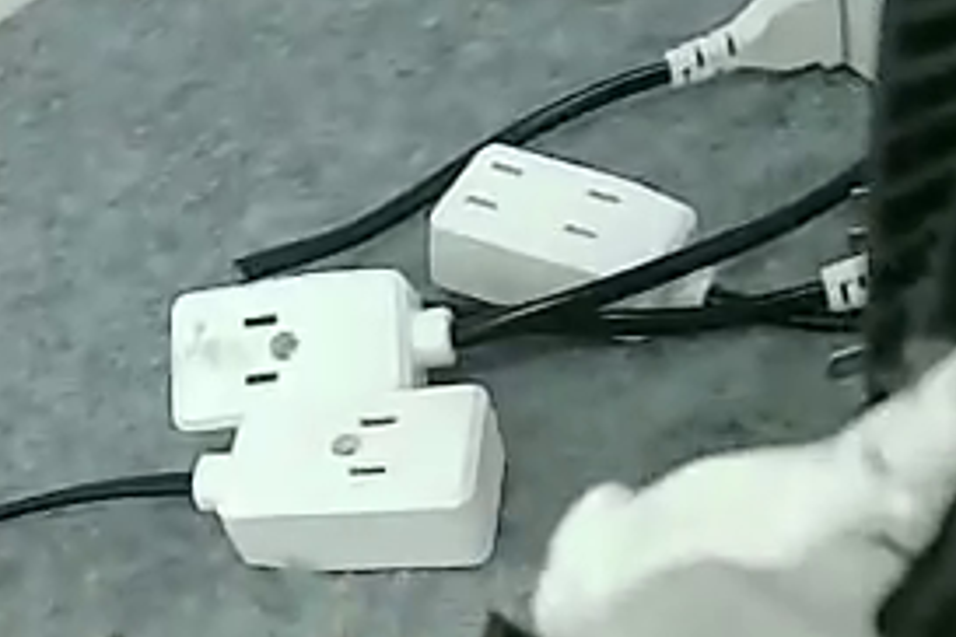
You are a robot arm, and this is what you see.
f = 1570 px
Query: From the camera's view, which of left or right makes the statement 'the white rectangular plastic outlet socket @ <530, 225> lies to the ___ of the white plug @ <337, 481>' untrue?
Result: left
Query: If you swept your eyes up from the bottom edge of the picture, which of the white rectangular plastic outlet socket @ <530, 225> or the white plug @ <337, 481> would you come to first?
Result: the white plug
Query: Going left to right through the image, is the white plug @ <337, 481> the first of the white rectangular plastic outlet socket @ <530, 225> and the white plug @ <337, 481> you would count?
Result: yes
